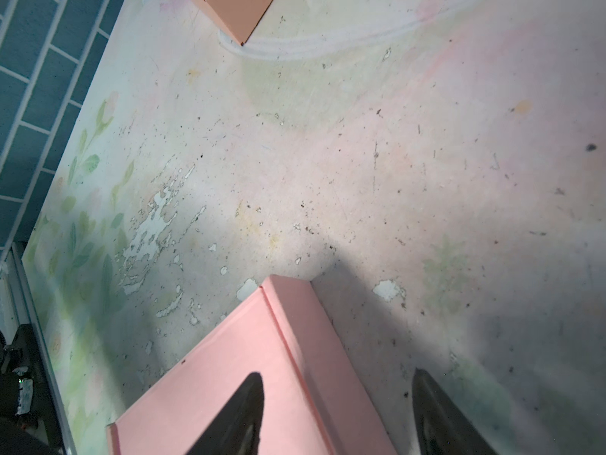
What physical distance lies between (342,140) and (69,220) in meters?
0.43

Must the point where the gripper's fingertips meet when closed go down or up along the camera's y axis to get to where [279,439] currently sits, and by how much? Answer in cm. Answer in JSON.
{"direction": "down", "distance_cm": 3.1}

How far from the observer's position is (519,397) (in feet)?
0.31

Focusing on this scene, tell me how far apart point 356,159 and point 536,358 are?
129 millimetres

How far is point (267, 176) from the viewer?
20.2 centimetres

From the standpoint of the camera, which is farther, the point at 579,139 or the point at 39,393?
the point at 39,393

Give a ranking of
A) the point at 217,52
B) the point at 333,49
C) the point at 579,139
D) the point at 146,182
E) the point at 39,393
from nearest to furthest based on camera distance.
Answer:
1. the point at 579,139
2. the point at 333,49
3. the point at 217,52
4. the point at 146,182
5. the point at 39,393

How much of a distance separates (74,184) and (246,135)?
353 mm

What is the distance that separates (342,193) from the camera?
16.1cm

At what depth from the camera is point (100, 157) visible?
391 mm

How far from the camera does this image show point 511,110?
0.381 feet

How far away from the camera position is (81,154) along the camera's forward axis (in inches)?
17.15

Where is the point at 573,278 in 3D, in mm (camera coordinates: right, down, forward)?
(111, 19, 91)

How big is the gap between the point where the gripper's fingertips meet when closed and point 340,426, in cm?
2.5

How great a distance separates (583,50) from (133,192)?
384 mm

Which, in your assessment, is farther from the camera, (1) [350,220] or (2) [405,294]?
(1) [350,220]

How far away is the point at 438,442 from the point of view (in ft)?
0.21

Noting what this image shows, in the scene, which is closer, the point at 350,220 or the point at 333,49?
the point at 350,220

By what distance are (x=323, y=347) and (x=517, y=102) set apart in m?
0.15

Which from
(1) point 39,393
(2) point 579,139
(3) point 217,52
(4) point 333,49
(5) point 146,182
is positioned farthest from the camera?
(1) point 39,393

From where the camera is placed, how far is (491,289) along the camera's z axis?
0.351 feet

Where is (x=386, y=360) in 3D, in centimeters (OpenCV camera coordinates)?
(4.4, 6.5, 12.7)

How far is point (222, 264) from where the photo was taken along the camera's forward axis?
0.21m

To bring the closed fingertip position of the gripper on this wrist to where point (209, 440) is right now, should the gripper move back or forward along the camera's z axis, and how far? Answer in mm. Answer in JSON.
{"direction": "back", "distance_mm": 26}

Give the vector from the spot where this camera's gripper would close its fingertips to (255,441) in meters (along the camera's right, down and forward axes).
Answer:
(-0.026, 0.013, -0.006)

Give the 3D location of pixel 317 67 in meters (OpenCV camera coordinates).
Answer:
(0.012, -0.110, 0.194)

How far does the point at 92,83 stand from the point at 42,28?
0.10m
